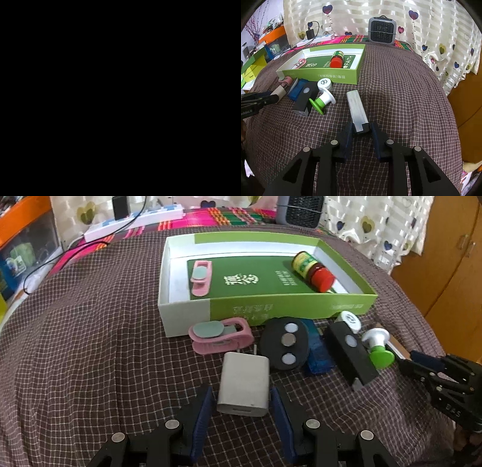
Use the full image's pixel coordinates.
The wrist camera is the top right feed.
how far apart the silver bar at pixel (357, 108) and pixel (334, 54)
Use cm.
Approximately 16 cm
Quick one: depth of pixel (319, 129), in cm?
Approximately 12 cm
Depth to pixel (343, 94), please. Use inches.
Approximately 6 in
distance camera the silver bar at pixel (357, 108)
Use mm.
Approximately 128 mm
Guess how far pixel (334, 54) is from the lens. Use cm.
Approximately 20 cm
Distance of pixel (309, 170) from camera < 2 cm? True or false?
False
